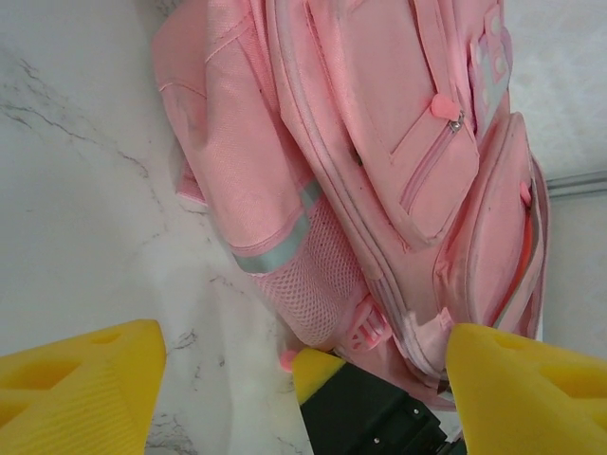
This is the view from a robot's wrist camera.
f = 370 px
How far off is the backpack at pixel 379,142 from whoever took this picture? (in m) roughly 0.189 m
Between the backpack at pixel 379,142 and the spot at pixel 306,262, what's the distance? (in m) roughly 0.072 m
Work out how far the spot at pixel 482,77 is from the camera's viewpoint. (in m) roughly 0.278 m
